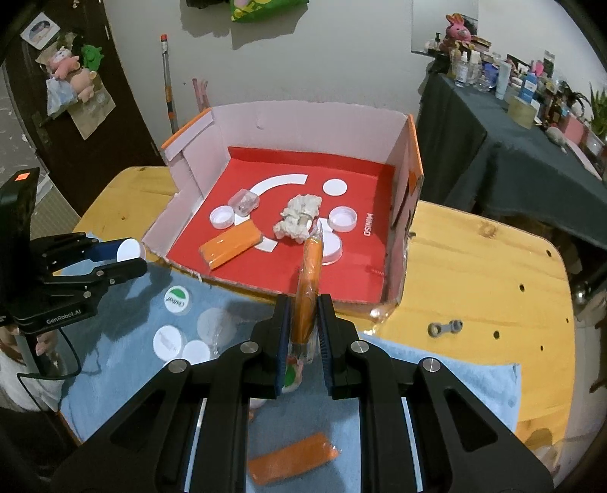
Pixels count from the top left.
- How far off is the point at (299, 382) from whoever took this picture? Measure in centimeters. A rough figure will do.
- 17 cm
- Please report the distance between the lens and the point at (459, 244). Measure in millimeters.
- 237 mm
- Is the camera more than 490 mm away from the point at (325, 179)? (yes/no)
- no
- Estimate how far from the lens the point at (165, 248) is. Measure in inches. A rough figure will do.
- 10 in
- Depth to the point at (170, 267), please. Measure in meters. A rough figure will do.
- 0.25 m
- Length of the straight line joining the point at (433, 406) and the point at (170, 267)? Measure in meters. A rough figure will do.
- 0.28 m
